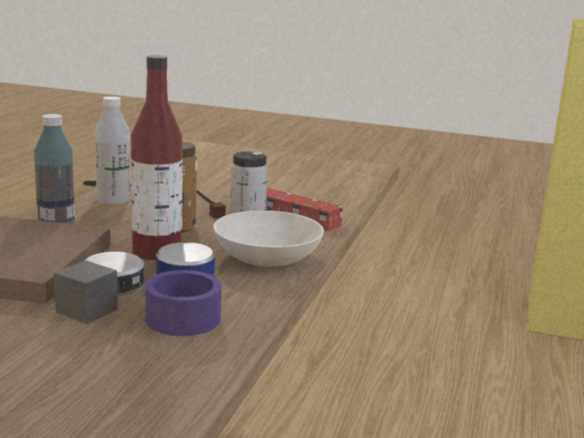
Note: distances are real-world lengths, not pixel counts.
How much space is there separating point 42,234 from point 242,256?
0.31 metres

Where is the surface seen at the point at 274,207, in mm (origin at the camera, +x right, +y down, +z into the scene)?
(-32, -20, 1444)

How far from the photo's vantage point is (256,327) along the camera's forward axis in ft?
3.37

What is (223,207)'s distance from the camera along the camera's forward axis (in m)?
1.43

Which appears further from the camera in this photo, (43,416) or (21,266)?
(21,266)

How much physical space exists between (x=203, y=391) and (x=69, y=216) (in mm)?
559

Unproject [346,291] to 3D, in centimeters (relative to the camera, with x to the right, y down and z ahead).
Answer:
(19.4, 25.9, 288.2)

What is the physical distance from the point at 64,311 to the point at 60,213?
1.060 ft

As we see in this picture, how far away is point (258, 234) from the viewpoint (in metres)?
1.31

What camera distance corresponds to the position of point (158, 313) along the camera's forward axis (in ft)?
3.25

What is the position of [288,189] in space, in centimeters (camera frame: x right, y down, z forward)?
(-0.6, -6.0, 162.2)

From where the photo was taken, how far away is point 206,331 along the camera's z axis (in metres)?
1.00

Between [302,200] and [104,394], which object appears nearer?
[104,394]

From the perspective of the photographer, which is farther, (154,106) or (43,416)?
(154,106)

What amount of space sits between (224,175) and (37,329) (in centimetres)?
76.0

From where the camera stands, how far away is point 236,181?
1.38 m

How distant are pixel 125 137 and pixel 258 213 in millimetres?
310

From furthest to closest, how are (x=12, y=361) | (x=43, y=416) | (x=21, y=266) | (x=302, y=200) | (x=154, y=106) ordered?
1. (x=302, y=200)
2. (x=154, y=106)
3. (x=21, y=266)
4. (x=12, y=361)
5. (x=43, y=416)

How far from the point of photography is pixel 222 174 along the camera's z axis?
1699 millimetres

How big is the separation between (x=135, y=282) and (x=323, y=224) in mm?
403

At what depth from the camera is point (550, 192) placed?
8.193ft

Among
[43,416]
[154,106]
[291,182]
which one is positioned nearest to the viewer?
[43,416]

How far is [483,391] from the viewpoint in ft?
7.45
